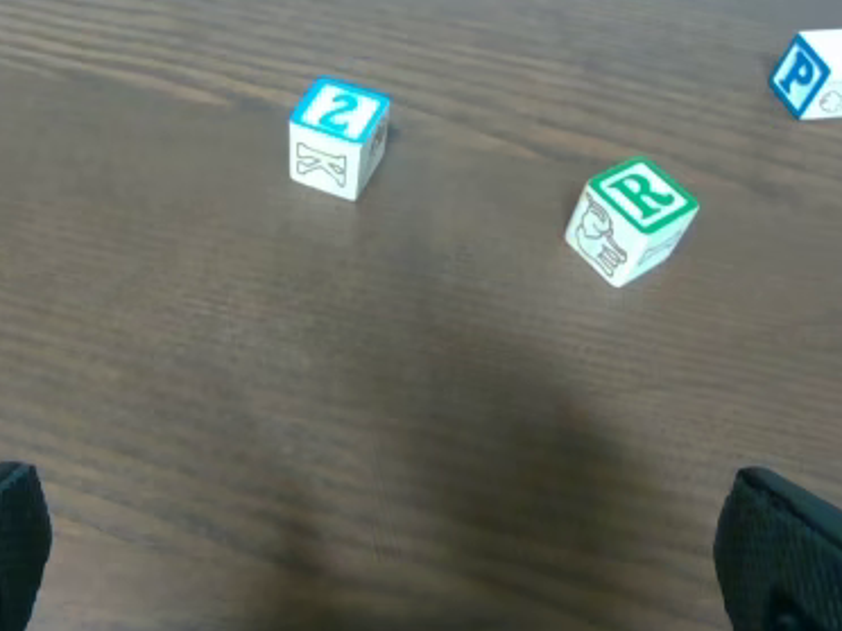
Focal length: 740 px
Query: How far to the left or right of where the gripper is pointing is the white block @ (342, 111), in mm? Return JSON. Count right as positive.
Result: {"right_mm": -12}
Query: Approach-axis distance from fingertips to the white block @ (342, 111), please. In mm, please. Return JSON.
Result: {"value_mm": 189}
